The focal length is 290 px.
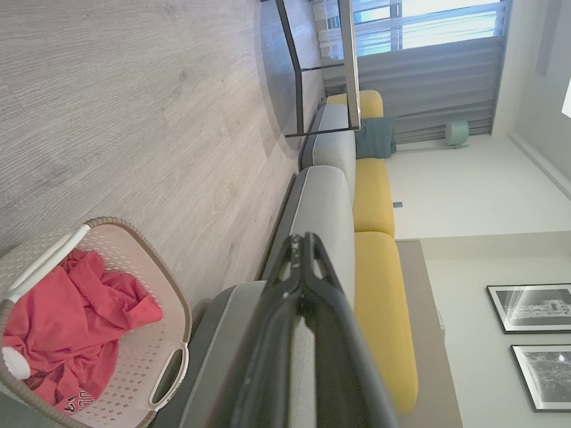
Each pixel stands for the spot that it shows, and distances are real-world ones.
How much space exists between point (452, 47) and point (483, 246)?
2.443 metres

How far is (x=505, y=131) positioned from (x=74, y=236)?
4.623 meters

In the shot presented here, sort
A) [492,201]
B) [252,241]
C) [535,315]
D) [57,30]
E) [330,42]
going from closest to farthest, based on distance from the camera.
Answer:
[57,30] → [252,241] → [535,315] → [492,201] → [330,42]

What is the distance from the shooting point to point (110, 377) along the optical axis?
0.506 m

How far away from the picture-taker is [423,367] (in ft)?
5.561

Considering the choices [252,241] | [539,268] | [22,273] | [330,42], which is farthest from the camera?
[330,42]

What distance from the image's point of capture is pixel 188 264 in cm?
80.8

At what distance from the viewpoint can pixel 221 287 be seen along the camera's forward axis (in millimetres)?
954

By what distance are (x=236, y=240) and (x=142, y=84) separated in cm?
58.6

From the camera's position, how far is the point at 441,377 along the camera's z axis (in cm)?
162.8

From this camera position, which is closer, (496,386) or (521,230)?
(496,386)

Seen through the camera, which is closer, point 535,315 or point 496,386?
point 496,386

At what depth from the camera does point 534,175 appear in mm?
2913

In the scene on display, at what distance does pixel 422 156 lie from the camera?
367.7 cm

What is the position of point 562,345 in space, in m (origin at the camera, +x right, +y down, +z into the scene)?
(1.976, 0.951, 1.867)

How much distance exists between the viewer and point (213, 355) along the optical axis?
660mm

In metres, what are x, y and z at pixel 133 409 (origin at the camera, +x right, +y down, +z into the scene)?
(-0.231, 0.298, 0.457)

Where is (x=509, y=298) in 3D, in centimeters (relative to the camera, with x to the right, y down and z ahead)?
(183.7, 70.2, 222.6)

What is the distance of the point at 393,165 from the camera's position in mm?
3610

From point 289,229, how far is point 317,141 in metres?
0.984

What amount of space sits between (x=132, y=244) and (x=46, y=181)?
0.174 meters

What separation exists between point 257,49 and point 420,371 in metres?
2.013

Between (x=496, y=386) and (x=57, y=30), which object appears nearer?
(x=57, y=30)
